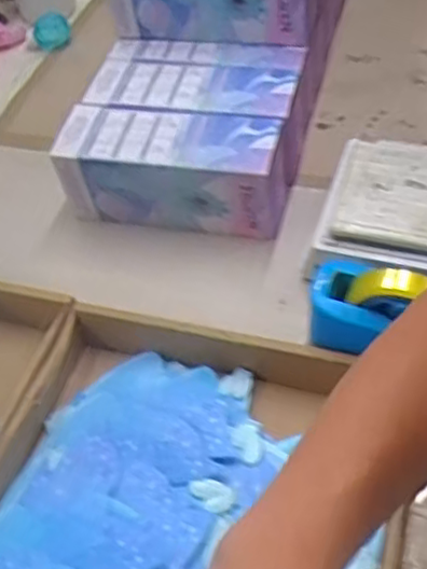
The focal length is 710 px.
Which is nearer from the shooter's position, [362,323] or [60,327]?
[362,323]

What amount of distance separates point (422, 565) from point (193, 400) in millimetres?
236

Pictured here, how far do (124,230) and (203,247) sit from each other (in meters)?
0.10

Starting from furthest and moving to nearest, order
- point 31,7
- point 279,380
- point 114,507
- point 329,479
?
point 31,7, point 279,380, point 114,507, point 329,479

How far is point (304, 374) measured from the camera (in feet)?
2.21

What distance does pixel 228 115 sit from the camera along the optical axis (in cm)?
79.3

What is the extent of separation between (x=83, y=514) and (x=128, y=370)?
15.3 cm

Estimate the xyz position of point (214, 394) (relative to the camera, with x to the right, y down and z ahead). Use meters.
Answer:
(0.001, 0.103, 0.674)

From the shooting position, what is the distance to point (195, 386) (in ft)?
2.24

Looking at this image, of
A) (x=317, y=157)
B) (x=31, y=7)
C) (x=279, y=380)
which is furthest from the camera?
(x=31, y=7)

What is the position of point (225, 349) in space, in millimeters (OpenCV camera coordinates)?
(12, 62, 684)

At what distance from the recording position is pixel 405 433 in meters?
0.35

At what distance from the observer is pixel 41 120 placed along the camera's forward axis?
120.7 centimetres

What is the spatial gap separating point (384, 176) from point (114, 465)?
400 millimetres

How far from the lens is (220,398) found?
2.209 ft

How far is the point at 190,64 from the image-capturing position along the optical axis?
870 millimetres

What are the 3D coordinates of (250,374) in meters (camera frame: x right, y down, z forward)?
(0.036, 0.087, 0.692)

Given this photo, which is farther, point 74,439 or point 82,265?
point 82,265

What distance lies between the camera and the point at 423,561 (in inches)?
22.97

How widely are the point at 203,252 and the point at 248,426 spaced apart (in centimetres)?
24.3

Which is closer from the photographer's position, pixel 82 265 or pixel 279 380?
pixel 279 380

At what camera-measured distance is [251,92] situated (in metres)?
0.82

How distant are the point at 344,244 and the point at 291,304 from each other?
0.296ft
